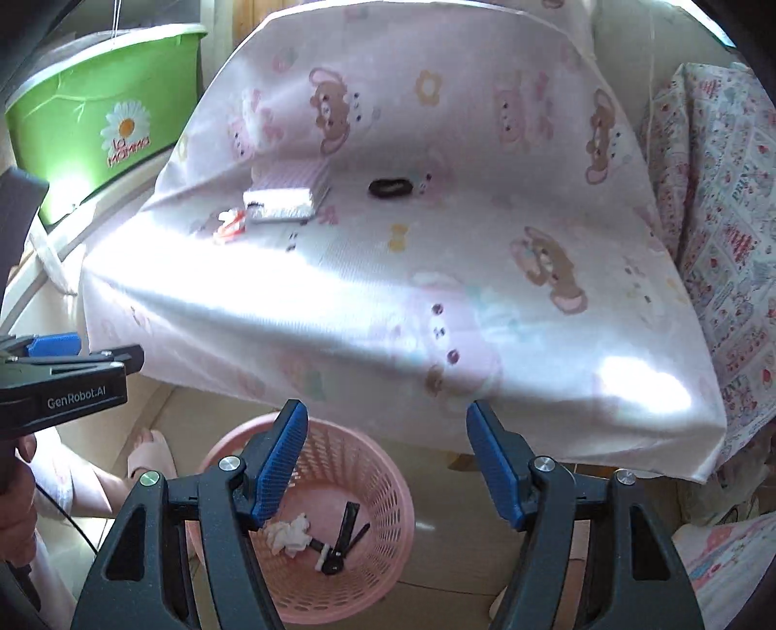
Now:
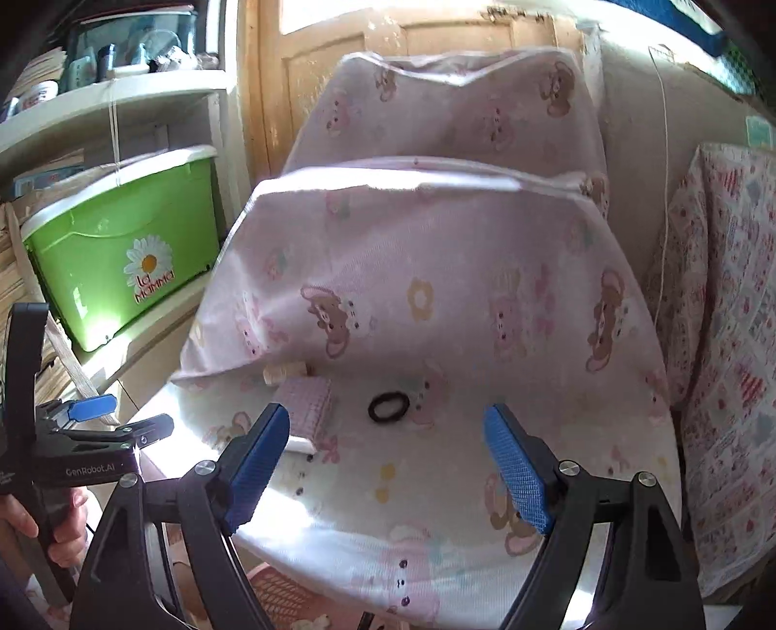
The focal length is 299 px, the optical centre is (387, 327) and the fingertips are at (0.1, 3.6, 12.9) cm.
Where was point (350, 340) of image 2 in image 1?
[350, 135]
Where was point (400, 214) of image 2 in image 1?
[417, 17]
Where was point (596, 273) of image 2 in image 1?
[590, 90]
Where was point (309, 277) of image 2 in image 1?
[321, 63]
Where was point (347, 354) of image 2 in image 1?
[343, 148]
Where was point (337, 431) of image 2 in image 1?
[333, 203]
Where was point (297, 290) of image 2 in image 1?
[304, 78]
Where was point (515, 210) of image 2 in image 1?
[518, 26]
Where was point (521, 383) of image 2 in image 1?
[525, 183]
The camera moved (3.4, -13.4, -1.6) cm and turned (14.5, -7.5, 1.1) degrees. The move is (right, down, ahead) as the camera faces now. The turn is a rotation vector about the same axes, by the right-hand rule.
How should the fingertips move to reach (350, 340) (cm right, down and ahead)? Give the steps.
Match in image 1: (350, 135)
Lens distortion: too large to triangulate
Estimated depth ≈ 30.2 cm
Right of the camera = (x - centre x) × depth / focal length = (350 - 387) × 30.2 / 299 = -3.7 cm
Down from the camera = (y - centre y) × depth / focal length = (340 - 327) × 30.2 / 299 = 1.3 cm
Offset = (right, down, depth) - fingertips = (-3.7, 1.3, 30.2) - (0.1, 3.6, 12.9) = (-3.8, -2.3, 17.3) cm
Between the fingers? no
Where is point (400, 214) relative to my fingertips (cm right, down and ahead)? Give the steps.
Match in image 1: (417, 17)
Lens distortion: too large to triangulate
Estimated depth ≈ 22.0 cm
Right of the camera ≈ 1.0 cm
Down from the camera ≈ -8.7 cm
Offset = (right, down, depth) - fingertips = (1.0, -8.7, 22.0) - (0.1, 3.6, 12.9) = (0.9, -12.3, 9.1) cm
Between the fingers? no
